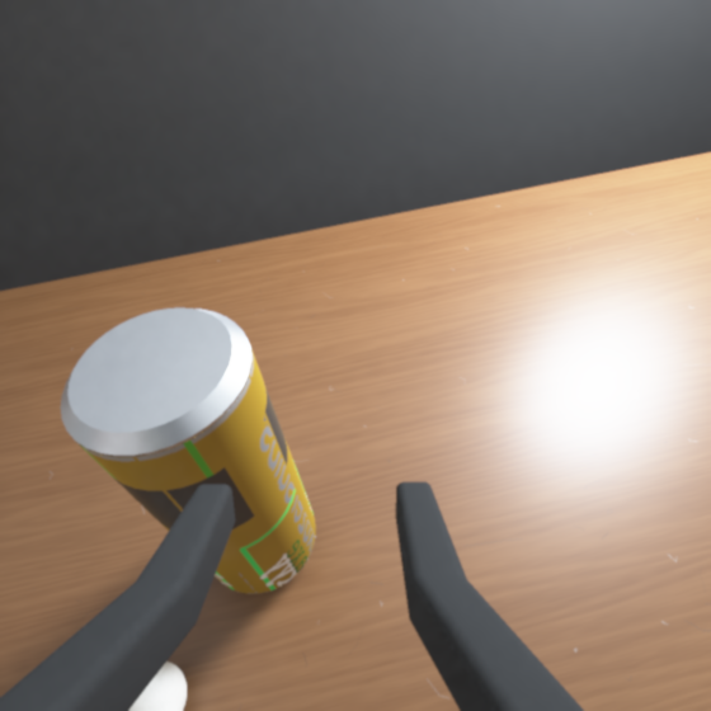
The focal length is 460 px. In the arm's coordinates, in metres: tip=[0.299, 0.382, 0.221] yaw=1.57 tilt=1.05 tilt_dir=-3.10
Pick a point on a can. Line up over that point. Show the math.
Can: pixel (192, 431)
Spot straight below the gripper: (357, 624)
Gap right in the picture ~ -0.031 m
Gap up in the picture ~ 0.018 m
Picture right, in the arm's axes = (cos(yaw), sin(yaw)) = (cos(1.57), sin(1.57)) = (0.001, 1.000)
Picture up, in the arm's axes = (-sin(yaw), cos(yaw)) = (-1.000, 0.001)
Move = gap right * picture right + gap up * picture up = -0.031 * (0.001, 1.000) + 0.018 * (-1.000, 0.001) = (-0.018, -0.031) m
New position = tip + move = (0.299, 0.382) + (-0.018, -0.031) = (0.281, 0.351) m
Distance to move = sqrt((-0.018)**2 + (-0.031)**2) = 0.036 m
Lined up already (within 0.02 m)? 0.036 >= 0.02, so no
